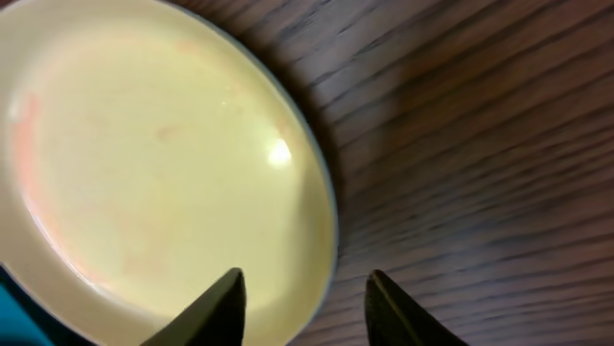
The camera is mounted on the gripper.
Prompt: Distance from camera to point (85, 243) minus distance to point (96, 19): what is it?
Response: 48 mm

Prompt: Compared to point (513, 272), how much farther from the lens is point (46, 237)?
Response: 41 mm

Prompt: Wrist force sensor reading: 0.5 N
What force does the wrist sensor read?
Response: 0.5 N

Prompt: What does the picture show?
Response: A pale yellow plate with faint reddish smears sits on a dark wooden surface, with two black gripper fingers at the bottom and a bit of blue in the lower left corner.

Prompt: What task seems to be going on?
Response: Possibly picking up or cleaning a plate

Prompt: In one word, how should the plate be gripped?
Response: Gently

